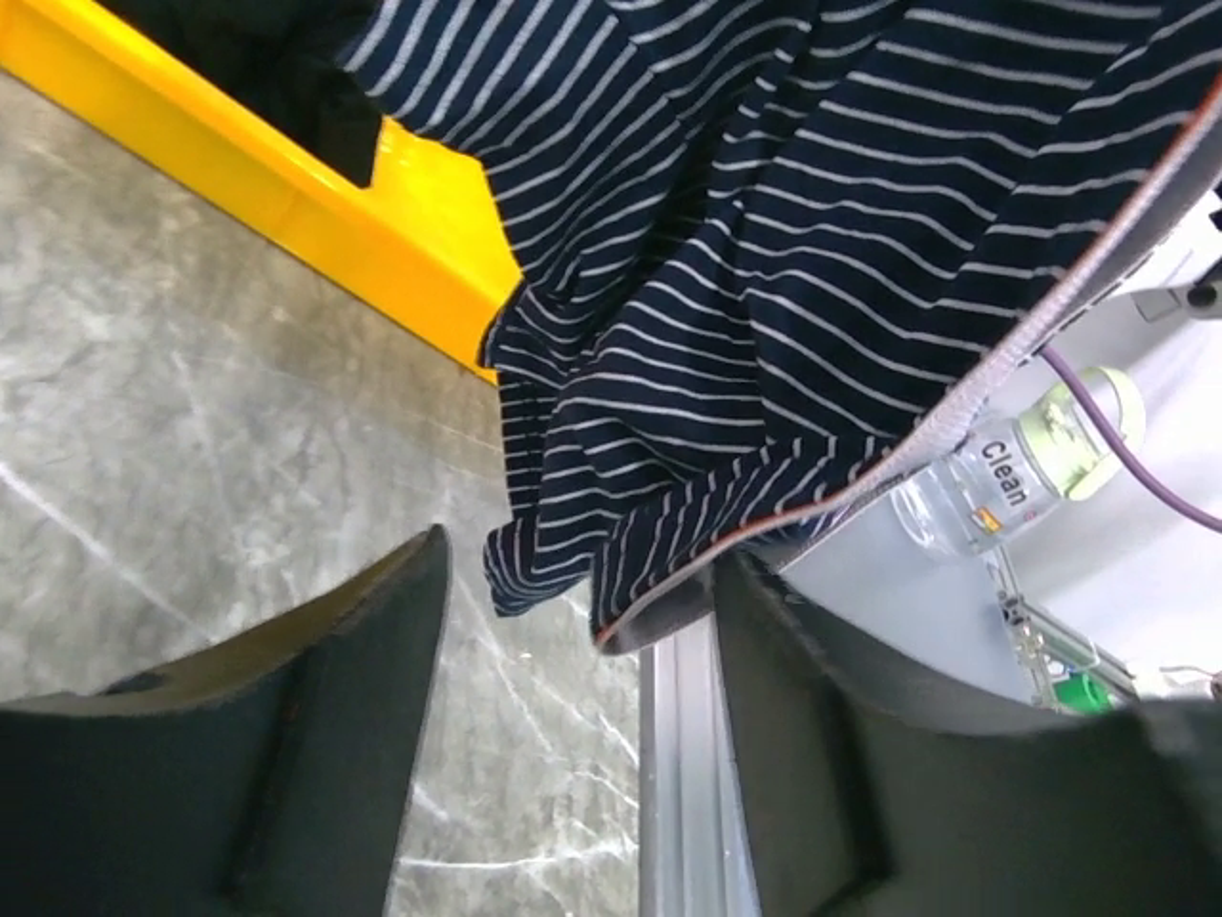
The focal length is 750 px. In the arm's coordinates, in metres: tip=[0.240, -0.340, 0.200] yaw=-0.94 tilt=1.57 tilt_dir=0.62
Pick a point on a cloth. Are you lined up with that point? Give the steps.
Cloth: at (264, 52)
Going straight down, the gripper lands at: (269, 772)
Error right in the image ≈ -0.115 m
Error up in the image ≈ 0.307 m
Image right, in the arm's axes = (cos(yaw), sin(yaw)) = (cos(-0.94), sin(-0.94)) = (0.590, -0.808)
Image up, in the arm's axes = (-sin(yaw), cos(yaw)) = (0.808, 0.590)
Move = error right × image right + error up × image up = -0.115 × (0.590, -0.808) + 0.307 × (0.808, 0.590) = (0.180, 0.274) m
Goal = tip + move = (0.240, -0.340) + (0.180, 0.274) = (0.420, -0.066) m
Length of the move = √(0.180² + 0.274²) = 0.328 m
Lined up (within 0.02 m)? 0.328 ≥ 0.02, so no
